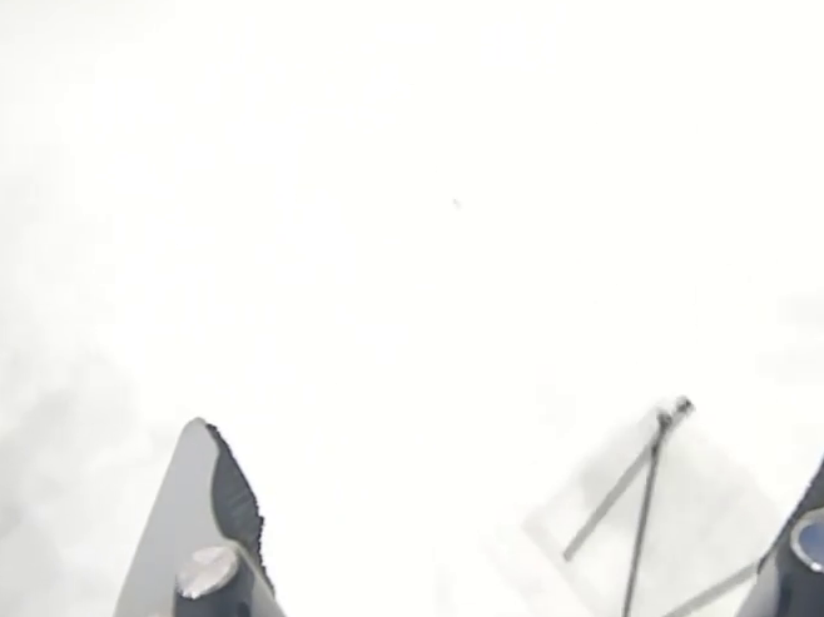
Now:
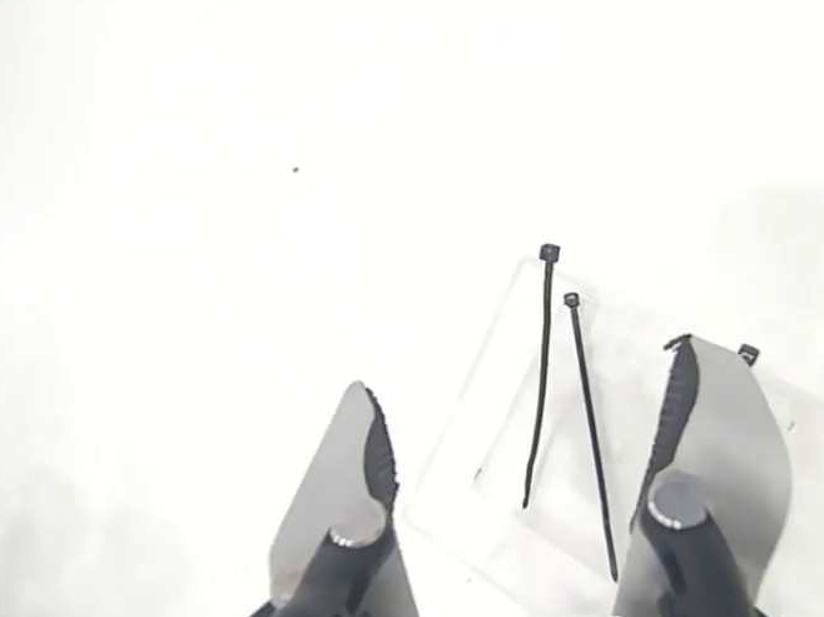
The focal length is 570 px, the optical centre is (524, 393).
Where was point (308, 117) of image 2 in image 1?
[486, 165]
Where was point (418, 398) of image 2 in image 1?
[502, 438]
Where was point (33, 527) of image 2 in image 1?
[71, 404]
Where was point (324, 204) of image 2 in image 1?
[474, 244]
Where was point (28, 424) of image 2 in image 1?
[98, 310]
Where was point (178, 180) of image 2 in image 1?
[337, 160]
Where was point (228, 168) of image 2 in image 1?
[392, 172]
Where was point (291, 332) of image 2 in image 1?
[402, 337]
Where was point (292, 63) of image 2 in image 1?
[487, 112]
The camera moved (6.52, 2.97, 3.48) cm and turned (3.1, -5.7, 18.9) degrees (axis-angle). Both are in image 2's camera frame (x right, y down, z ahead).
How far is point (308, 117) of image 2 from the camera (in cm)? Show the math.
Same point in image 1: (486, 165)
Lens distortion: small
Corrected for the turn = (486, 165) rotated by (-3.1, 5.7, -18.9) degrees = (477, 216)
Parallax in x = 477 − 308 = 169 px
Pixels from centre = 477 − 524 = -47 px
Depth = (focal length × move right − pixels from centre × move ahead) ÷ parallax = (570 × 6.52 − (-47) × 3.48) ÷ 169 = (3716.4 − (-163.56)) ÷ 169 = 3879.96 ÷ 169 = 23.0 cm
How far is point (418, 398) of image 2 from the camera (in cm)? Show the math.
Same point in image 1: (502, 438)
Lens distortion: small
Corrected for the turn = (502, 438) rotated by (-3.1, 5.7, -18.9) degrees = (579, 464)
Parallax in x = 579 − 418 = 161 px
Pixels from centre = 579 − 524 = 55 px
Depth = (focal length × move right − pixels from centre × move ahead) ÷ parallax = (570 × 6.52 − 55 × 3.48) ÷ 161 = (3716.4 − 191.4) ÷ 161 = 3525 ÷ 161 = 21.9 cm
